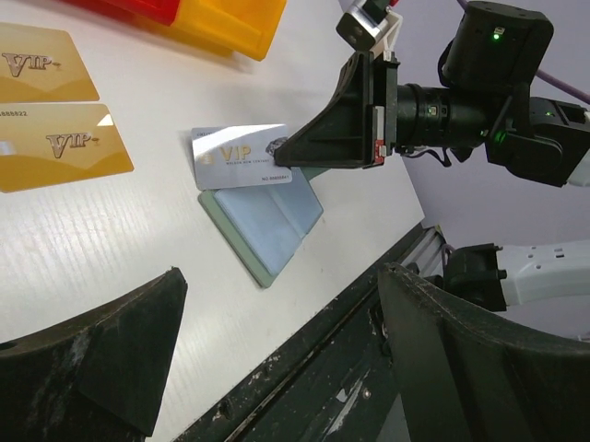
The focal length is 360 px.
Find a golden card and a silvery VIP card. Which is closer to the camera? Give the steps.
Golden card: at (52, 143), depth ≈ 22.7 cm
Silvery VIP card: at (234, 156), depth ≈ 32.5 cm
Comparison: 22.7 < 32.5
Closer to the camera: golden card
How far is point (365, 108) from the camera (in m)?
0.31
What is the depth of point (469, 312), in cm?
9.0
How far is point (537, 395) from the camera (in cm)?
5.4
